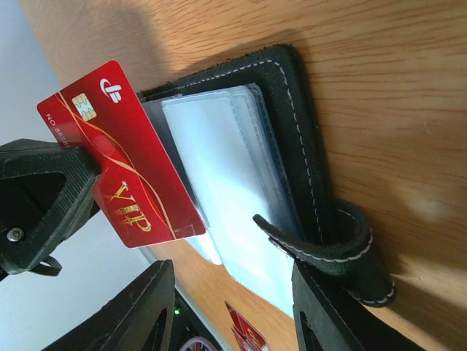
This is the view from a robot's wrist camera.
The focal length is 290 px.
Reading across the image the way English is read, which one comes later, the red VIP card near (249, 338) or the red credit card near (96, 113)?
Answer: the red VIP card
Suppose the right side of the image were blacked out. Would the red credit card near (96, 113) be hidden?
Answer: no
If this scene were split into depth-ordered layers for compositing, would the layer for the red VIP card near (249, 338) sit below the layer for the red credit card near (96, 113)?
Answer: yes
A robot ignoring depth compares the image sizes of the red credit card near (96, 113) and the red VIP card near (249, 338). Would it overestimate or underestimate the true size of the red VIP card near (249, 338) relative to the red credit card near (96, 113)?
Answer: underestimate
